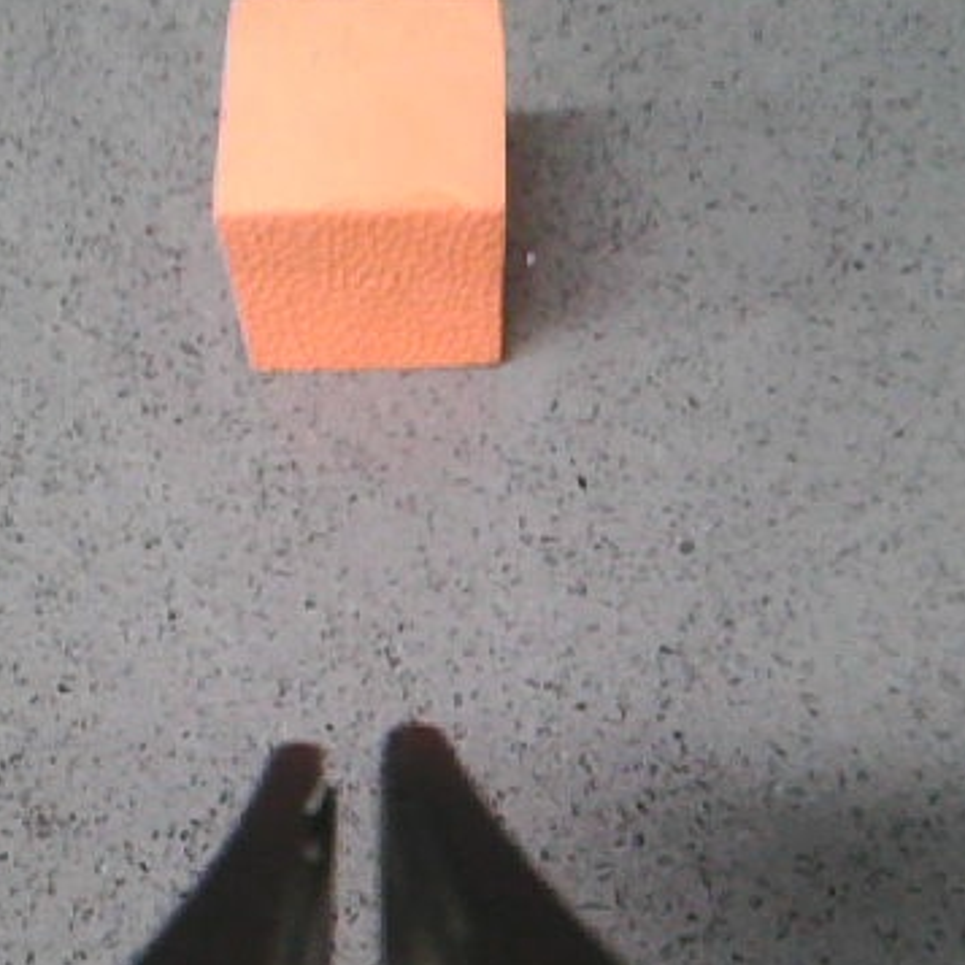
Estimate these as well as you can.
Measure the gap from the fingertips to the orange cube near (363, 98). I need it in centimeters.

19.8

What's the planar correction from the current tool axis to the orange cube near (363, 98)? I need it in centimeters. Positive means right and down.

[-0.2, -4.6]

